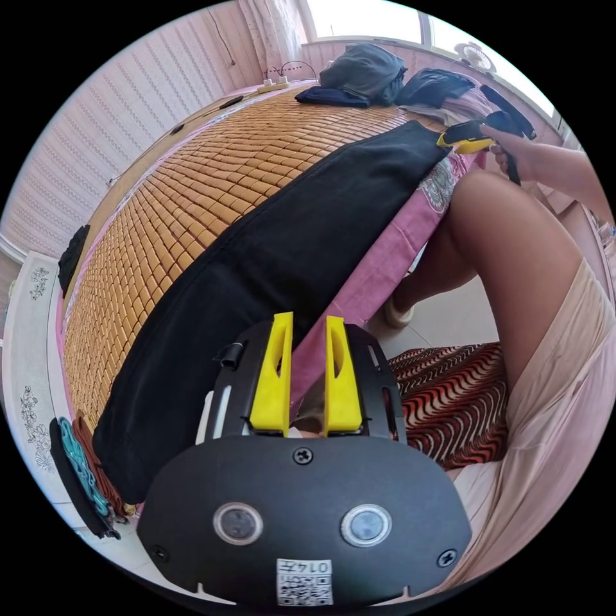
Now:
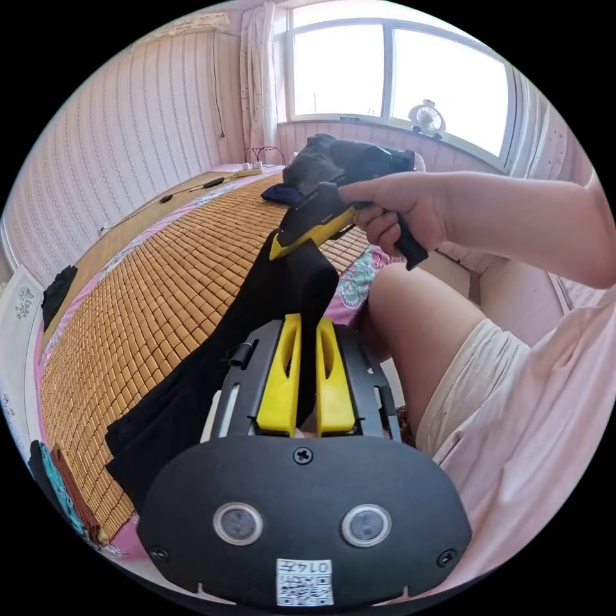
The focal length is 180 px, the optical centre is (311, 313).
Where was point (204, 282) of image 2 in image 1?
[233, 179]
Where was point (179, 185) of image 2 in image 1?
[191, 116]
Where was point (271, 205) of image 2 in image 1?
[309, 106]
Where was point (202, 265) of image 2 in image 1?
[229, 165]
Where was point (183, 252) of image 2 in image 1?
[203, 161]
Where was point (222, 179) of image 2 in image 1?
[241, 97]
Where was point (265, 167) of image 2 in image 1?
[291, 82]
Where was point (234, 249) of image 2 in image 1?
[271, 143]
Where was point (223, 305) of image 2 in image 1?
[263, 197]
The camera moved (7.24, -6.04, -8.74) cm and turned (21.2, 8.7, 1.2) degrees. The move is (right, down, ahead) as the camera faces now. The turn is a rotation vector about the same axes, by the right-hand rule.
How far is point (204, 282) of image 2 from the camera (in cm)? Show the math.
Same point in image 1: (233, 179)
Lens distortion: too large to triangulate
Estimated depth ≈ 39.7 cm
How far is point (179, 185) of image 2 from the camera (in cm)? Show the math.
Same point in image 1: (191, 116)
Lens distortion: too large to triangulate
Estimated depth ≈ 114.8 cm
